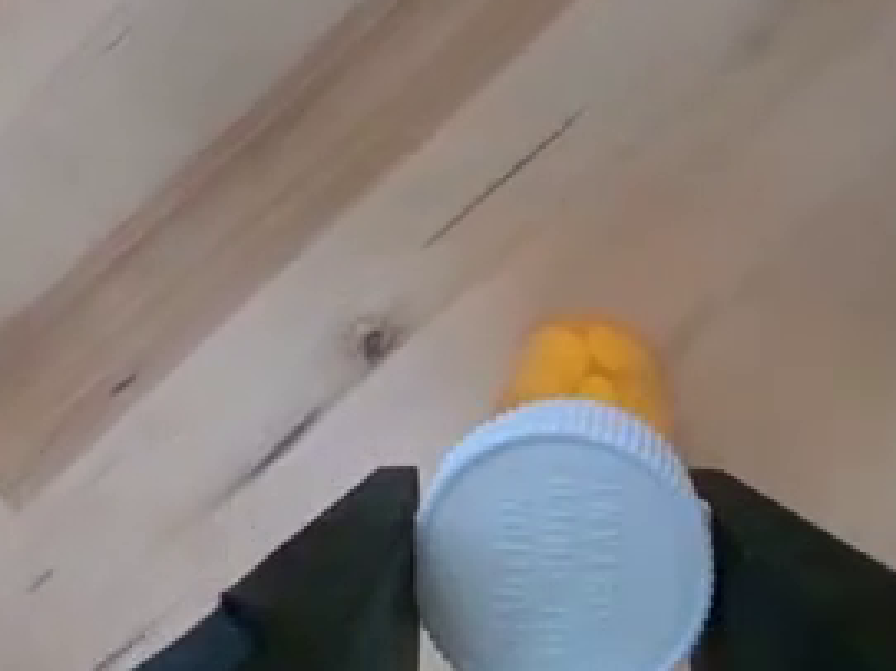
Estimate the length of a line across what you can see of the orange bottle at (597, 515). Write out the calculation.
Physical span ≈ 2.4 cm
Edges: (418, 515), (709, 515)
Span in pixels = 709 - 418 = 291 px
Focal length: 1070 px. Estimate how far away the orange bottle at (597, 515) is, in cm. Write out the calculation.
Depth = focal length · physical span / span in pixels = 1070 · 2.4 / 291 = 8.8 cm
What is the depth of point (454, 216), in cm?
15.0
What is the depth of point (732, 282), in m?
0.147
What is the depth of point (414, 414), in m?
0.157
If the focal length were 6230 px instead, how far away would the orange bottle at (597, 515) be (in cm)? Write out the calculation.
Depth = focal length · physical span / span in pixels = 6230 · 2.4 / 291 = 51.4 cm
